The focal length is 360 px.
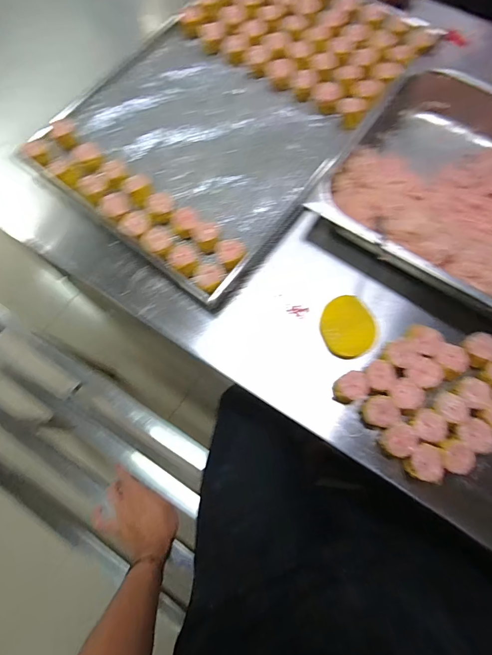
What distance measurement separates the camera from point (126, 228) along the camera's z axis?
20.27 inches

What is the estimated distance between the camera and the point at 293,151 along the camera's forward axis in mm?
586

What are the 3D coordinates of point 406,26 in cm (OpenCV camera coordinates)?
(27.7, -52.0, 62.6)

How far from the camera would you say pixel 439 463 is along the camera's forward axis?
1.344 ft

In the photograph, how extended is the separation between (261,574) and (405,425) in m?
0.27

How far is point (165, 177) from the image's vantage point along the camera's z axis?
0.57m

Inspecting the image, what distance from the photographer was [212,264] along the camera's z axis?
1.626 feet

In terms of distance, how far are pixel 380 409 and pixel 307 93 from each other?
0.52m

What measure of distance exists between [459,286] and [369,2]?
56.2 cm

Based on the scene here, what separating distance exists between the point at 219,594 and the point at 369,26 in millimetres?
905

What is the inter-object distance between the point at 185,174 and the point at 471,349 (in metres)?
0.49

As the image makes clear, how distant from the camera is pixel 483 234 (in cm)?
50.5

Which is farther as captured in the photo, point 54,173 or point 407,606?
point 54,173

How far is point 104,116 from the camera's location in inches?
24.27

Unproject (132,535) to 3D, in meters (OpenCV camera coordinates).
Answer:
(-0.183, 0.337, 0.587)

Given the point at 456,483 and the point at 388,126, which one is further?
the point at 388,126

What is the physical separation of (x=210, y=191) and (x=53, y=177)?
24.5 cm

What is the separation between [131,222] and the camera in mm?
517

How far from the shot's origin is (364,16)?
63.4 cm

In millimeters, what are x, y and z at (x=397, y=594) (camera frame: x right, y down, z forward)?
(192, 338, 460)

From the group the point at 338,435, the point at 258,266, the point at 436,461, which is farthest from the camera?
the point at 258,266

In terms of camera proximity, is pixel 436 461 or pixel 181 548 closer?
pixel 436 461

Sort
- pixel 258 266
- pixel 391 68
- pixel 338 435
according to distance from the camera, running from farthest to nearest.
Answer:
pixel 391 68
pixel 258 266
pixel 338 435
